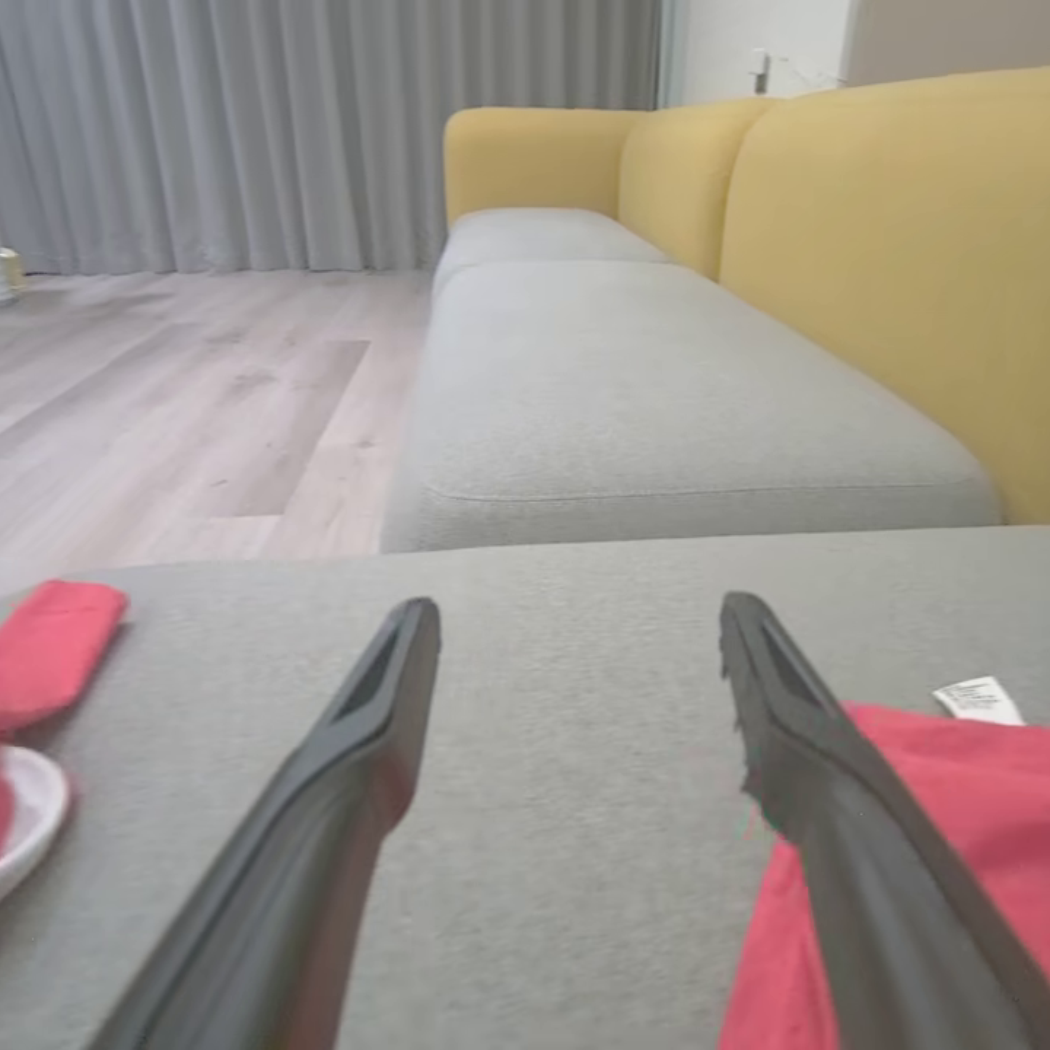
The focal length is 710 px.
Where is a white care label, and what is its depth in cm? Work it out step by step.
Location: (979, 702)
Edges: (938, 700), (1012, 700)
Apparent size = 1012 - 938 = 74 px
Actual size ≈ 3.1 cm
Depth = focal length · actual size / apparent size = 710 · 3.1 / 74 = 29.7 cm
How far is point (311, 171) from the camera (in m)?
3.261
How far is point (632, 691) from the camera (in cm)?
30.7
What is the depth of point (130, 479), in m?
1.370
